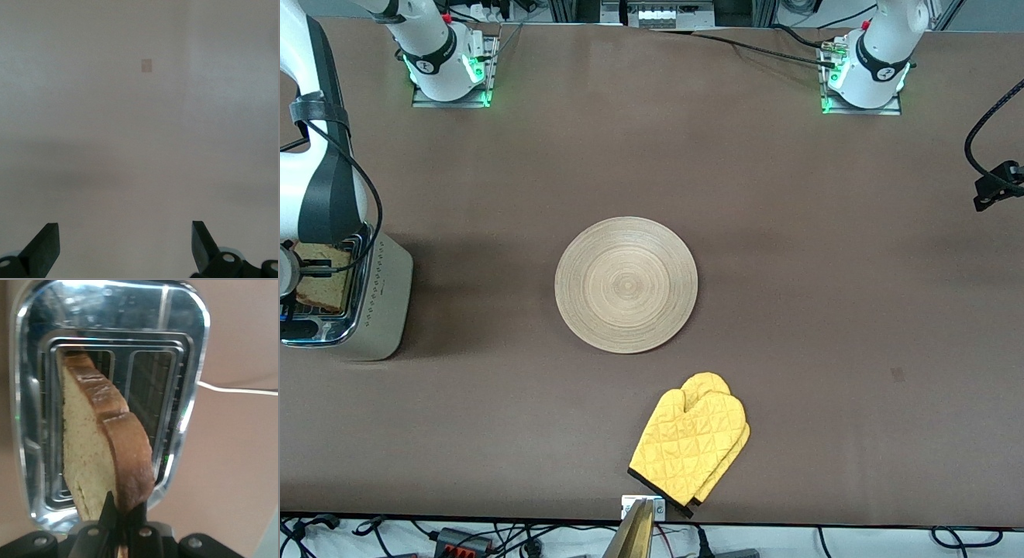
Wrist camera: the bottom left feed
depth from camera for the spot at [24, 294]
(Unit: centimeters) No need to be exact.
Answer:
It's about 19 cm away.
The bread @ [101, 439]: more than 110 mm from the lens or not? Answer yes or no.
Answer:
yes
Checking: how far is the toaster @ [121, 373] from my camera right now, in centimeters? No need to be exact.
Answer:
Estimated at 23 cm.
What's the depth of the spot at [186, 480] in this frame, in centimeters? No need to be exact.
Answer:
It's 63 cm away.
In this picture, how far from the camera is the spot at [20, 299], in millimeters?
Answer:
187 mm or so.
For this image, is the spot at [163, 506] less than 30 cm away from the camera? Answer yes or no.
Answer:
no
